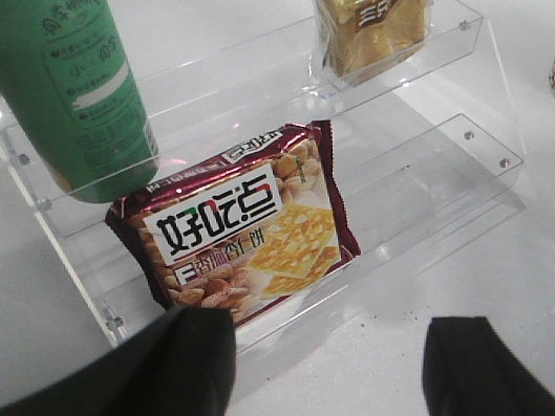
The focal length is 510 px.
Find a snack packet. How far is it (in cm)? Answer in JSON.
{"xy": [238, 231], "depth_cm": 31.9}
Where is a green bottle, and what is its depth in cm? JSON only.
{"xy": [68, 88], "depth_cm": 25.7}
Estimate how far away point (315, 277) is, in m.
0.378
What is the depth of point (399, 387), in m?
0.354
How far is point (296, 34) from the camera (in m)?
0.617
